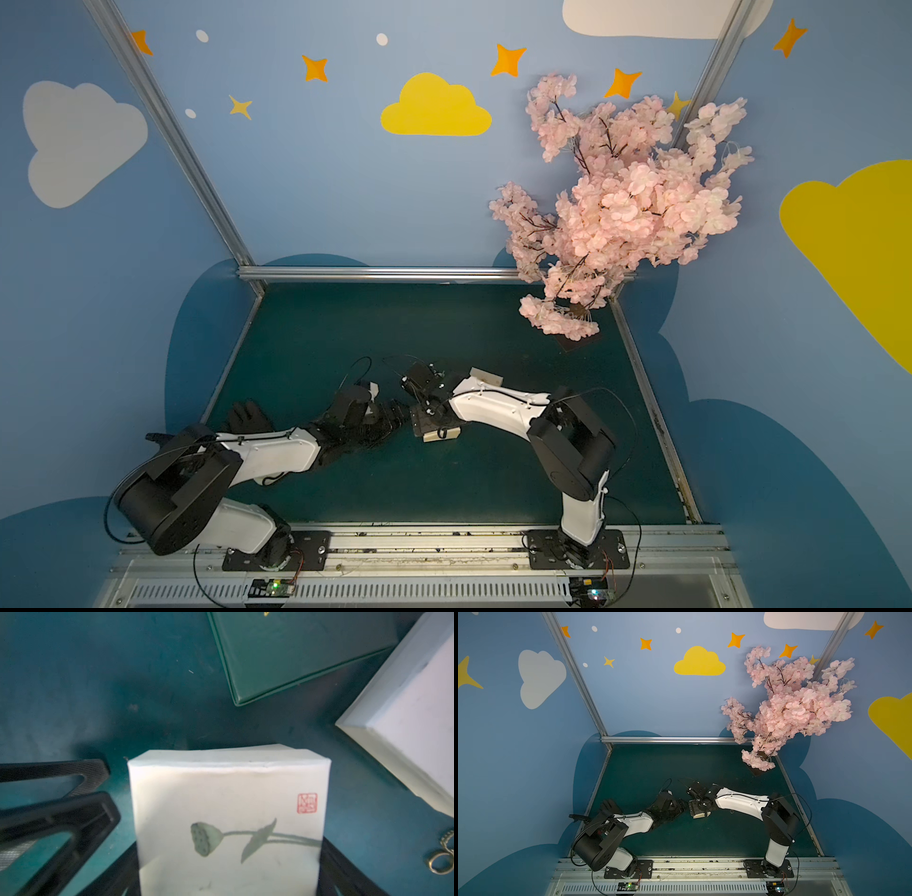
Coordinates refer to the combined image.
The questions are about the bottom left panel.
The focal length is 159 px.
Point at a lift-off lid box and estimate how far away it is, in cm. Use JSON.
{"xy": [228, 795], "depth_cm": 7.2}
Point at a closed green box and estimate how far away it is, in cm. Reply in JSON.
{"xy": [294, 648], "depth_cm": 8.0}
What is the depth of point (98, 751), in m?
0.128
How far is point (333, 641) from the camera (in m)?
0.079
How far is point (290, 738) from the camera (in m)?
0.120
